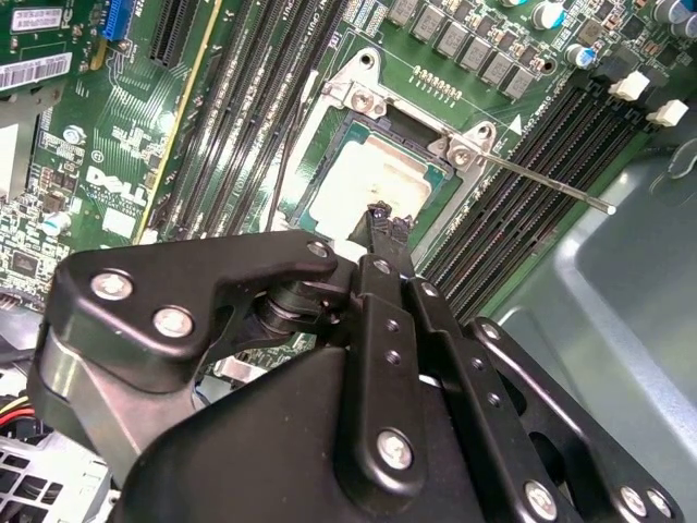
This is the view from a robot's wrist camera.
[request] What's the depth to the surface at (387, 287)?
1) 7.5 cm
2) 11.5 cm
3) 4.9 cm
[reply] 2
[request] Judging by depth only, is the surface at (194, 296) nearer to the viewer than the surface at (197, 155)?
1) Yes
2) No
[reply] 1
[request] I want to know how far the surface at (427, 304) is from the surface at (194, 296).
1) 6.6 cm
2) 14.4 cm
[reply] 1
[request] Along the viewing direction, how far away is the surface at (136, 359)?
1) 9.1 cm
2) 6.3 cm
3) 4.4 cm
[reply] 2
[request] Could you check if the surface at (616, 313) is closer to the camera than 9 cm?
1) Yes
2) No
[reply] 2
[request] What distance separates the surface at (63, 500) from the camera?
1) 22.2 cm
2) 43.7 cm
[reply] 1
